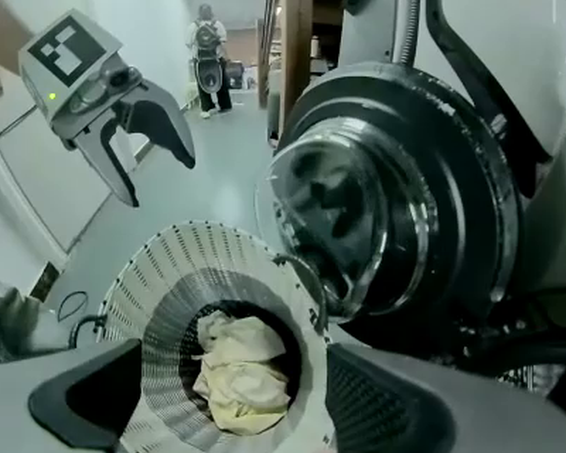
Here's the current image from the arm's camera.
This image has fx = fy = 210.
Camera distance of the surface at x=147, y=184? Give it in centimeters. 133.4
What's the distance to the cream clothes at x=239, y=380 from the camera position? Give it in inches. 15.7
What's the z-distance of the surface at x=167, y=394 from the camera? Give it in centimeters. 33.4
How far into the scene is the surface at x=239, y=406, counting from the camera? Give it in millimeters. 361
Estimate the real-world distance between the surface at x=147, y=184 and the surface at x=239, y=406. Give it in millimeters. 1500
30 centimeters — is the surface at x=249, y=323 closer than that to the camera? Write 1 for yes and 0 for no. 0
